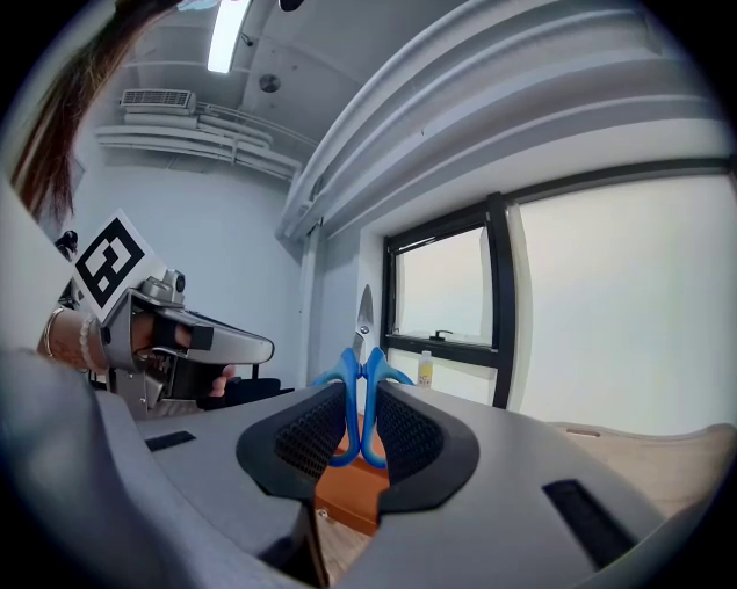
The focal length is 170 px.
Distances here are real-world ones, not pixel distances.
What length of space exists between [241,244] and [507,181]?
2.268m

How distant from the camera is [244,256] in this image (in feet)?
5.330

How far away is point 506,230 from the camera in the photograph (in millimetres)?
741

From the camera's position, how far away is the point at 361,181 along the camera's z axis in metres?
1.093

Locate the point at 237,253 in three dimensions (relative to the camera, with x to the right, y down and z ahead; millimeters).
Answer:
(-1383, -437, 1579)

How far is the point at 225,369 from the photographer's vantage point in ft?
0.453

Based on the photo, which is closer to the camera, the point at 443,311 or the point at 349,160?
the point at 349,160

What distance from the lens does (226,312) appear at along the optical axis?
149.4 cm

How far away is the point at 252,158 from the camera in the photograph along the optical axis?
1.382m

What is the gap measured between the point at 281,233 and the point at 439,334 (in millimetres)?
1868

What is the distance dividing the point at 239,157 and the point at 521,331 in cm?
273.7

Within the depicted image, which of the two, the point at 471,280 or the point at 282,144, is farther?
the point at 282,144

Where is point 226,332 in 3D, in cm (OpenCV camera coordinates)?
(-11.5, 3.0, 11.8)

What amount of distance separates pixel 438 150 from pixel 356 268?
0.952 meters

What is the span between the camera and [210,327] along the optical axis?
10.7 cm

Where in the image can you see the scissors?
[358,387]

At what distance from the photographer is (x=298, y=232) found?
1.754m

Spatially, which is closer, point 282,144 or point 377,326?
point 377,326
